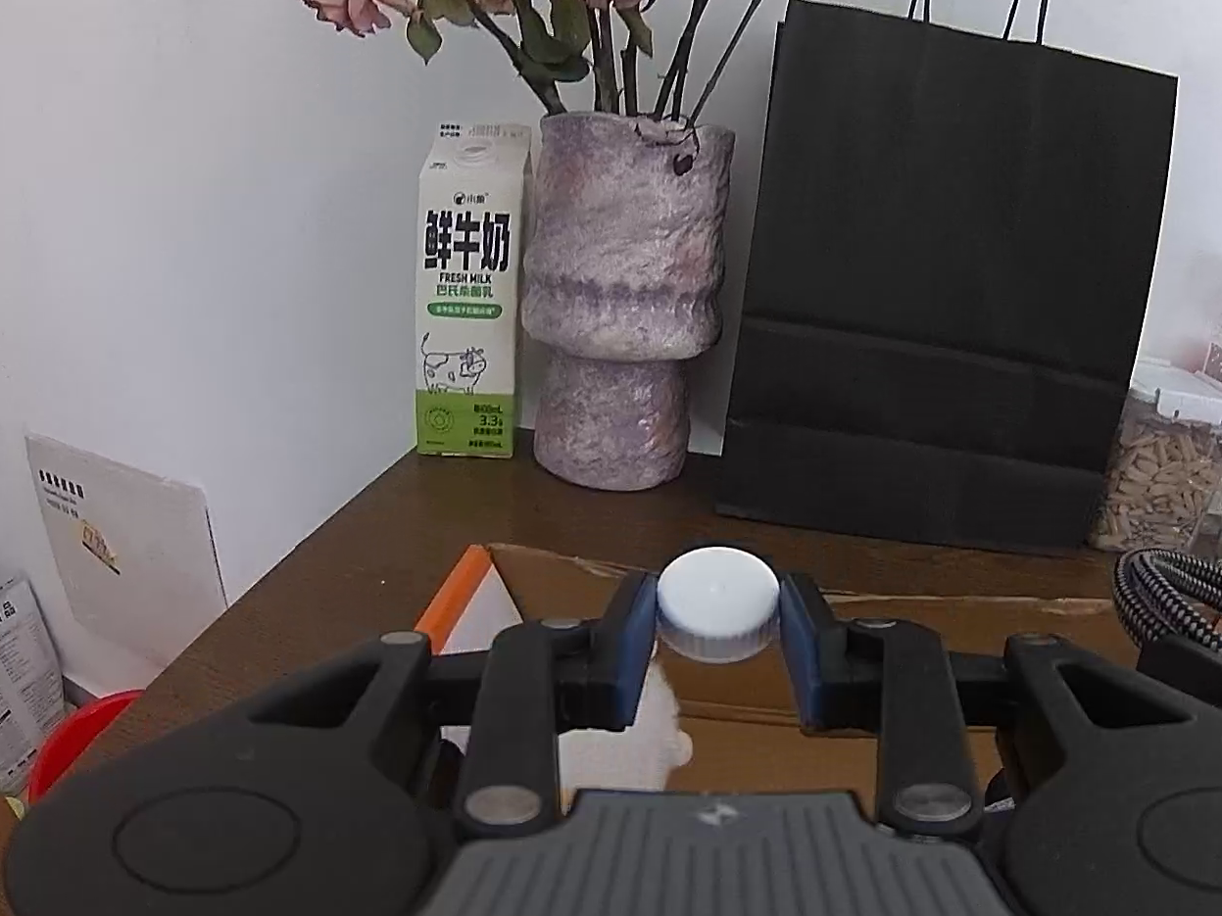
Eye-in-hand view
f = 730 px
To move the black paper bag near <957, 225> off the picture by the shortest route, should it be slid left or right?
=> Right
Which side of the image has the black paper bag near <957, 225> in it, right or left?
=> Right
